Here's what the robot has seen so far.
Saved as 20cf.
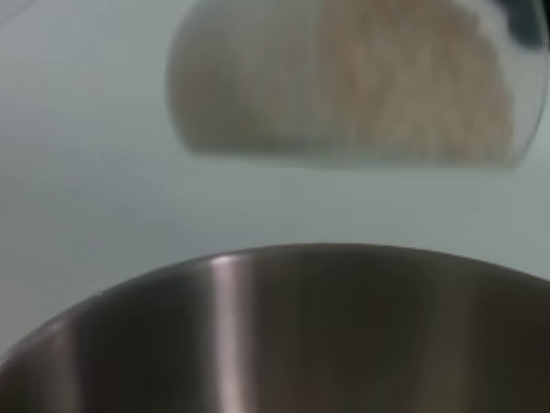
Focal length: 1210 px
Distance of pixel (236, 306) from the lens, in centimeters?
37.3
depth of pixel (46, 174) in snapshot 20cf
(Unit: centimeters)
56.9
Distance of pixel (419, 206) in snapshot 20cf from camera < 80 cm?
yes
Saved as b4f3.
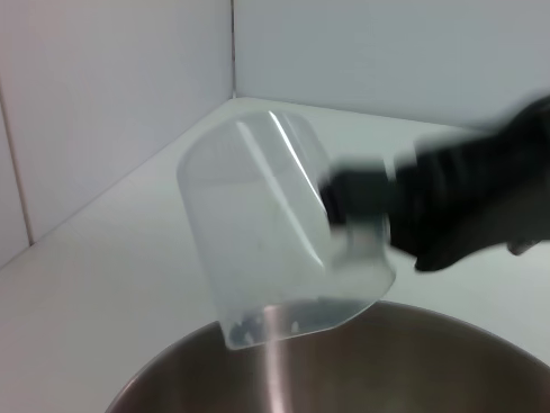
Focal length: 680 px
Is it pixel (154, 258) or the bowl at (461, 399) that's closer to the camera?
bowl at (461, 399)
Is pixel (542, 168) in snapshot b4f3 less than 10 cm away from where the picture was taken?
no
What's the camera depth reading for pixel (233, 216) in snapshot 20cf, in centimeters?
54.3
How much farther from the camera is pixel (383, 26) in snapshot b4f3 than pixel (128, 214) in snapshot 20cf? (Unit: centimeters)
23.5
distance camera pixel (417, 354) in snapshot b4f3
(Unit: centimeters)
35.5
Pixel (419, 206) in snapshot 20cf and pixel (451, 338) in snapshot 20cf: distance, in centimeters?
18.6
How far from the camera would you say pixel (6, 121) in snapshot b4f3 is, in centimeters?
51.8
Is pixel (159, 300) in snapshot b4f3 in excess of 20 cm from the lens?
yes
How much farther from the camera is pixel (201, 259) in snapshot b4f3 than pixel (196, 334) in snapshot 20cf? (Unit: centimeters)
18.4
